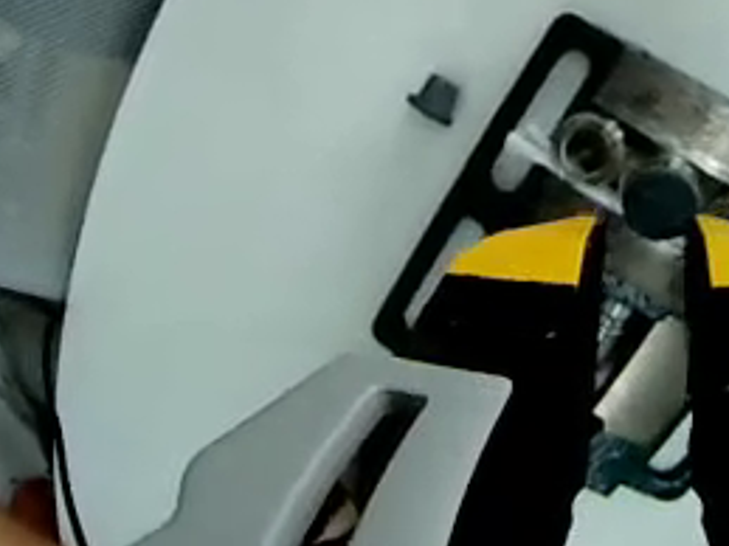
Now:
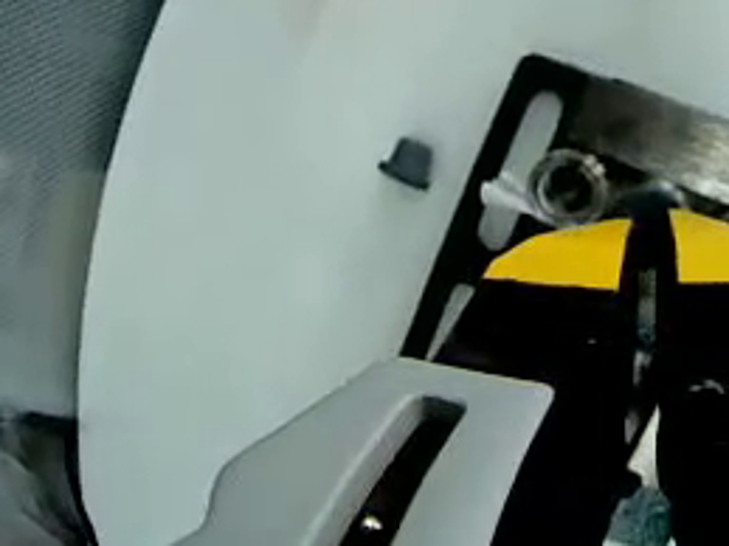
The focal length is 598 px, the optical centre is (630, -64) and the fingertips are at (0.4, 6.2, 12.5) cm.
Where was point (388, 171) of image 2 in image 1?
[416, 104]
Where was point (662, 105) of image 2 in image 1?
[687, 84]
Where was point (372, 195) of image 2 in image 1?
[395, 125]
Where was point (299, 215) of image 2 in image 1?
[318, 136]
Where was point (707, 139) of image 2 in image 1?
[721, 122]
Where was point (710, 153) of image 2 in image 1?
[722, 136]
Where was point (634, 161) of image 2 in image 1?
[651, 133]
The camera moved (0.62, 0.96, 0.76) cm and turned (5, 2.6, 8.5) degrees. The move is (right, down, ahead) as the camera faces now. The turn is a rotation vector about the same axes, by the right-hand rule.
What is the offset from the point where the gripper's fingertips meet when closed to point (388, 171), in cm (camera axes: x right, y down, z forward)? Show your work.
Same point in image 1: (416, 104)
Lens distortion: too large to triangulate
Depth ≈ 17.9 cm
Right of the camera ≈ -8.2 cm
Down from the camera ≈ 7.9 cm
From the fingertips = (right, down, depth) − fingertips = (-8.2, 7.9, 17.9) − (0.4, 6.2, 12.5) = (-8.6, 1.7, 5.4) cm
Would the fingertips close on that exact spot? no
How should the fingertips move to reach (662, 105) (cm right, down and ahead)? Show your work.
Same point in image 1: (687, 84)
Lens distortion: small
Corrected for the turn = (687, 84) rotated by (-5, -2.6, -8.5) degrees = (686, 131)
Shift in y = 131 − 105 = 26 px
Pixels from centre = 131 − (-64) = 195 px
Depth = (focal length × move down − pixels from centre × move ahead) ÷ shift = (598 × 0.96 − 195 × 0.76) ÷ 26 = (574.08 − 148.2) ÷ 26 = 425.88 ÷ 26 = 16.4 cm
Right of the camera ≈ 0.9 cm
Down from the camera ≈ 4.8 cm
From the fingertips = (right, down, depth) − fingertips = (0.9, 4.8, 16.4) − (0.4, 6.2, 12.5) = (0.5, -1.4, 3.9) cm
Would the fingertips close on that exact spot? no
